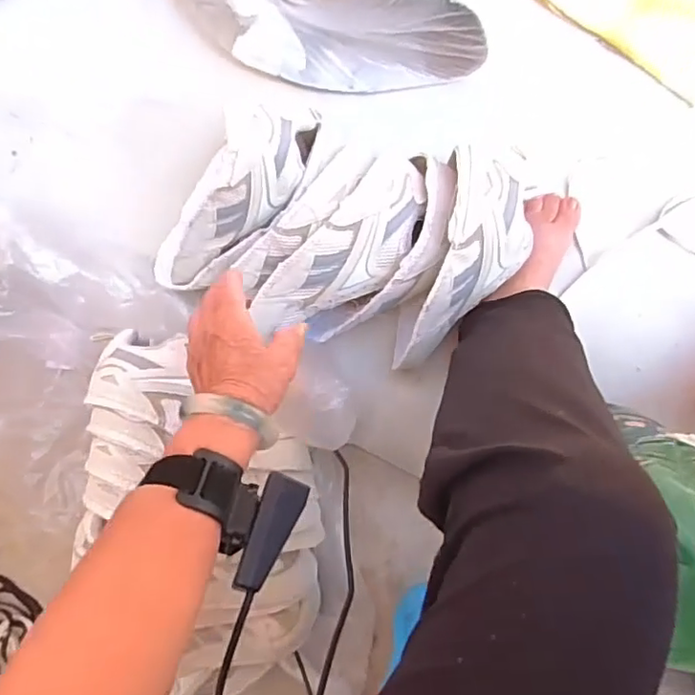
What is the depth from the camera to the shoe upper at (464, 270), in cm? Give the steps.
Edges: (479, 146), (410, 368)
Physical size across the line of sight ~ 22.2 cm
Apparent size = sqrt((479 - 410)**2 + (368 - 146)**2) = 232 px
Focal length ~ 590 px
Distance = focal length * physical size / apparent size = 590 * 22.2 / 232 = 56.5 cm
